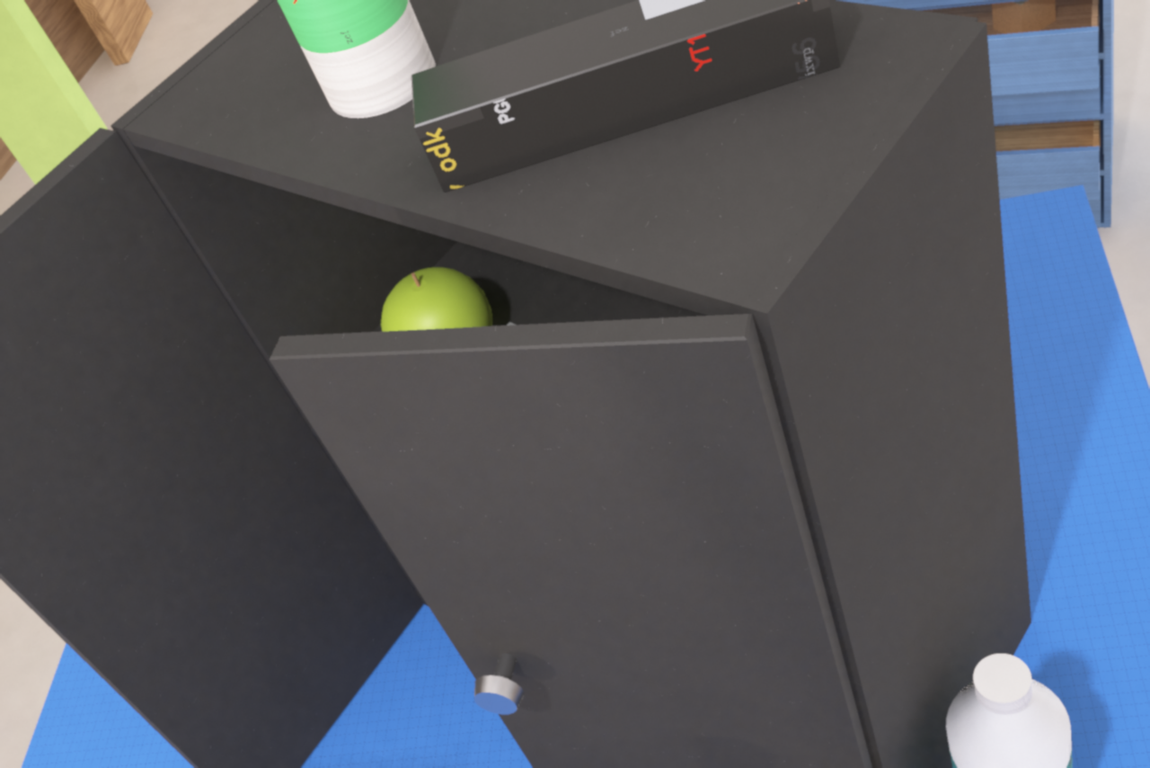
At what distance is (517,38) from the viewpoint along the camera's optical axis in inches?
27.49

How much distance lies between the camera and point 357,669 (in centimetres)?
104.7

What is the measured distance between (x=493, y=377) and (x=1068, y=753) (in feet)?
1.38

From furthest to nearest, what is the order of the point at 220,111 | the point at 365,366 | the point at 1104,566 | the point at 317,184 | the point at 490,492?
the point at 1104,566
the point at 220,111
the point at 317,184
the point at 490,492
the point at 365,366

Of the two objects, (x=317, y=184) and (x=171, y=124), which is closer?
(x=317, y=184)

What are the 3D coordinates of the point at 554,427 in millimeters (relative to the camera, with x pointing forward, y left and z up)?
(571, 9, -19)

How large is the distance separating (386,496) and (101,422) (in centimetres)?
25.0

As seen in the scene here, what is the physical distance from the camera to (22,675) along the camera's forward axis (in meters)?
2.29

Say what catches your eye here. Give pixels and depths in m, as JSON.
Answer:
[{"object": "box", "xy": [611, 79], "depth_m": 0.591}]

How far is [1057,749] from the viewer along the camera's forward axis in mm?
737

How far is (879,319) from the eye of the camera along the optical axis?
591 mm

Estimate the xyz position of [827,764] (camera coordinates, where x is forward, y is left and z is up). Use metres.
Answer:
(0.752, -0.143, -0.215)

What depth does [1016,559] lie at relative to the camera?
862 millimetres

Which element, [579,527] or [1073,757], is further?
[1073,757]

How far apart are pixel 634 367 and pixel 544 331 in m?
0.04

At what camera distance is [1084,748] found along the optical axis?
864mm

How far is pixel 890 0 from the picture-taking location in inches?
80.52

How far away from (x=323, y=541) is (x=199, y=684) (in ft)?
0.44
